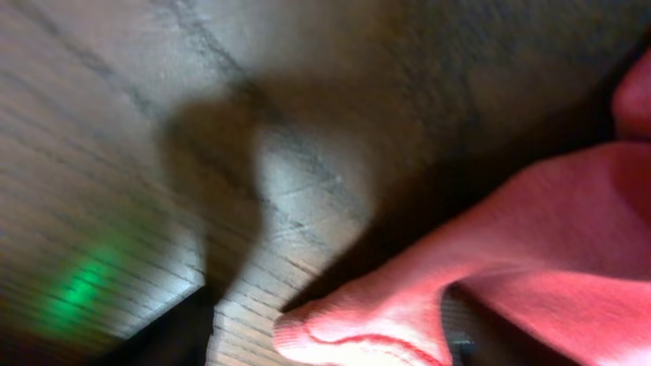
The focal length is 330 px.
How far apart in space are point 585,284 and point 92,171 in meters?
0.119

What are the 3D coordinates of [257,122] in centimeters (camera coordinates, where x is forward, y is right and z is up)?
(6.6, -1.4, 1.2)

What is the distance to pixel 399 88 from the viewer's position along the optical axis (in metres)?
0.063

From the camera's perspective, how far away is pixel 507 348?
0.063 metres

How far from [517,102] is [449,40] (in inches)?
0.77

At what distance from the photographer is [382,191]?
76mm

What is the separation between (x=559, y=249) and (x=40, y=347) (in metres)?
0.154

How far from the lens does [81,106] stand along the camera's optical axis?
63 mm

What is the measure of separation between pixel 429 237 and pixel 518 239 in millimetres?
19

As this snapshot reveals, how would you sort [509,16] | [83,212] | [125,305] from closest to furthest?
[509,16] < [83,212] < [125,305]

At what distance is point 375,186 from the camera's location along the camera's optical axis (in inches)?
2.96

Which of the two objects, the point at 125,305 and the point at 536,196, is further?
the point at 125,305

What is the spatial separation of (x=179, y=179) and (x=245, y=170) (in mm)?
15

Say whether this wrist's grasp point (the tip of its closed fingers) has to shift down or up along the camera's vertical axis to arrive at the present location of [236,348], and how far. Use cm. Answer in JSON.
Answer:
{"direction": "down", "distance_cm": 2.2}

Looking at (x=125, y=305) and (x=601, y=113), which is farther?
(x=125, y=305)

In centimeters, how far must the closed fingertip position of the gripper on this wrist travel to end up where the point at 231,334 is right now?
3.6

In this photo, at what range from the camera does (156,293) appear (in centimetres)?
9.5

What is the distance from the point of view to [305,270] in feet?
0.297

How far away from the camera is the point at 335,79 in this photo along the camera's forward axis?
0.201ft

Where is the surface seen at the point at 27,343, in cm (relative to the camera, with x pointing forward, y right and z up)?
(10.9, -9.9, -5.3)

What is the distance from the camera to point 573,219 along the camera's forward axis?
5.9 cm

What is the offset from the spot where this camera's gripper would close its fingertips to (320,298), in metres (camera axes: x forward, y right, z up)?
(0.001, -0.001, 0.000)

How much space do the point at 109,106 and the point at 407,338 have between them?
3.75 inches

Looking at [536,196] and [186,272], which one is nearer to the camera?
[536,196]

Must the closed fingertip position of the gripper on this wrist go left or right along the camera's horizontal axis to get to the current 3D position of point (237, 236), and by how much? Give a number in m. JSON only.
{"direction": "left", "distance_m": 0.022}

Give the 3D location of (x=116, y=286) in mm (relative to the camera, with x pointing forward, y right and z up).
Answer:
(93, -60, -29)

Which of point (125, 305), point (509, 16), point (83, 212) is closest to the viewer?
point (509, 16)
